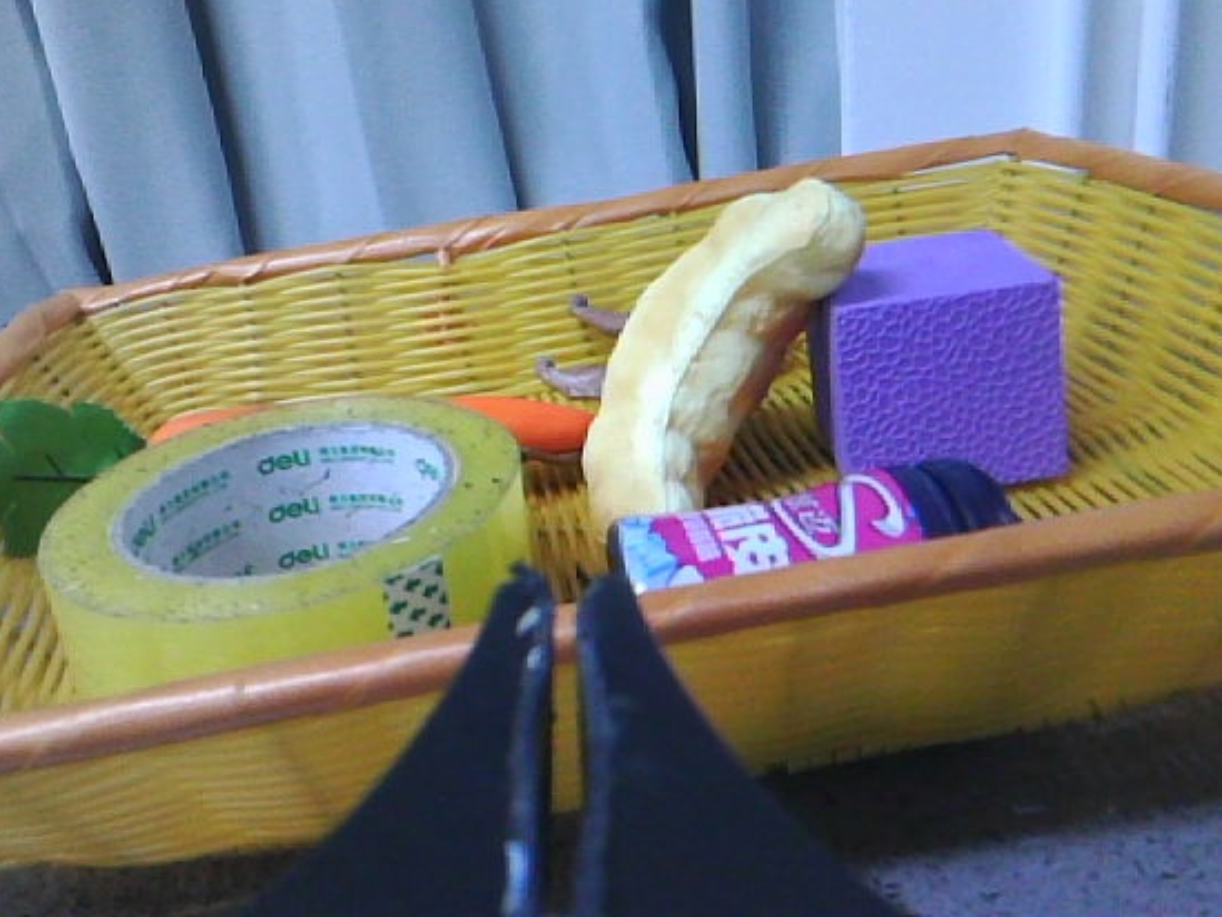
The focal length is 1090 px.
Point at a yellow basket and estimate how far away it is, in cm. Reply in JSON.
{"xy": [1111, 604], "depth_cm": 18.6}
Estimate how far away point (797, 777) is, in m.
0.229
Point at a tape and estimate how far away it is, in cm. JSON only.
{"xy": [330, 521], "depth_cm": 31.1}
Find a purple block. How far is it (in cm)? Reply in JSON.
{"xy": [938, 361], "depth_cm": 30.4}
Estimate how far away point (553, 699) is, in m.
0.091
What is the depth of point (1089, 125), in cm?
62.2
